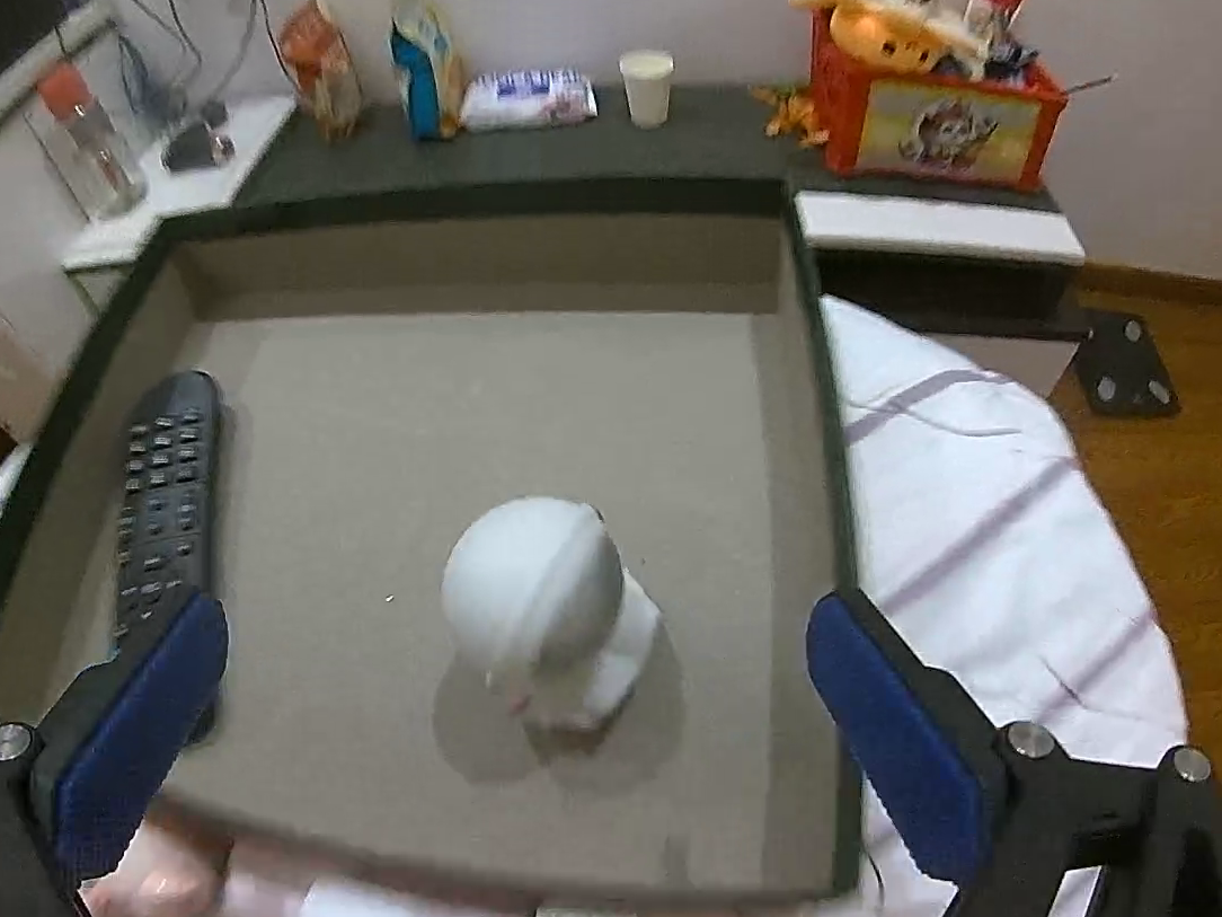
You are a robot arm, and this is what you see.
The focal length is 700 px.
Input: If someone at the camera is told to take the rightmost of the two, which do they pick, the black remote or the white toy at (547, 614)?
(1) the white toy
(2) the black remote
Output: 1
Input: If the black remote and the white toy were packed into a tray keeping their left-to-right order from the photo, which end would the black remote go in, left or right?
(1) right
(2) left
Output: 2
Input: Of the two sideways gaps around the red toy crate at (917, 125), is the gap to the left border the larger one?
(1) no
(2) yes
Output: 2
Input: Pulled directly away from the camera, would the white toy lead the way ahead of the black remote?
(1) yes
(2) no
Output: 2
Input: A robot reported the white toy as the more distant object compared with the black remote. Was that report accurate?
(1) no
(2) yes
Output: 1
